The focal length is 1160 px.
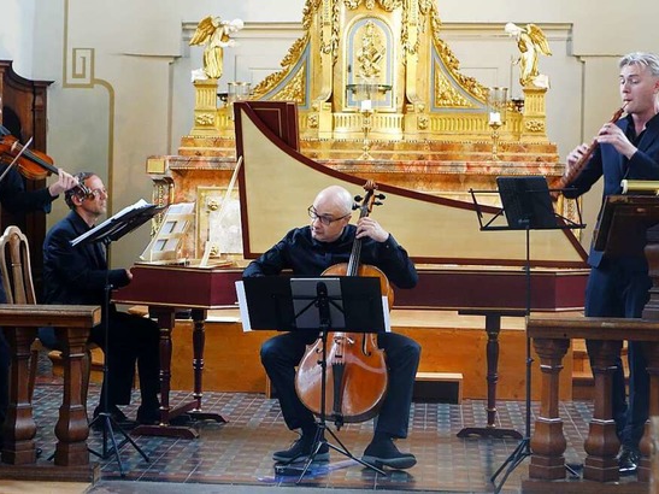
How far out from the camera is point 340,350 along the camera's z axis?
4560mm

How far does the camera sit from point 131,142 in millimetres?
9782

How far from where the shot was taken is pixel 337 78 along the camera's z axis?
8424mm

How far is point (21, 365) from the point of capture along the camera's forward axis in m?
4.38

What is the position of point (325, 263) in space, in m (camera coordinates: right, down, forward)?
(-0.02, 0.07, 4.91)

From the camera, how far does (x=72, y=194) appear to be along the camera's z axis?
17.7 feet

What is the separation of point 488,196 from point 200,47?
3.02m

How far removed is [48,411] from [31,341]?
62.3 inches

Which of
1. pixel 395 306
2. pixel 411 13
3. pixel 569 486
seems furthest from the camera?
pixel 411 13

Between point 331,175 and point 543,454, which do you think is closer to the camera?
point 543,454

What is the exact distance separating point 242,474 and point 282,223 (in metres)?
1.41

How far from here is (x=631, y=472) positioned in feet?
14.3

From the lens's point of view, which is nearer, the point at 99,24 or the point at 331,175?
the point at 331,175

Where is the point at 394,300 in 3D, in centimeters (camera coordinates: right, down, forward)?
(31, 25, 548)

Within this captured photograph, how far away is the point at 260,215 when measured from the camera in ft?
18.3

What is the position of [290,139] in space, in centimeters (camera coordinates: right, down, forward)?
(-18, -51, 553)

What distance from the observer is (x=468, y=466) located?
4837 millimetres

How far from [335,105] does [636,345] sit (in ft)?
14.4

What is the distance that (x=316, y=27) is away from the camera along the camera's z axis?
8.50 metres

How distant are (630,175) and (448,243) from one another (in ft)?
3.93

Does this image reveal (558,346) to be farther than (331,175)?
No

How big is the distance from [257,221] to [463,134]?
10.4 feet

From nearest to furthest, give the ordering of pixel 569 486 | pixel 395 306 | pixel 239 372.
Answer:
pixel 569 486, pixel 395 306, pixel 239 372
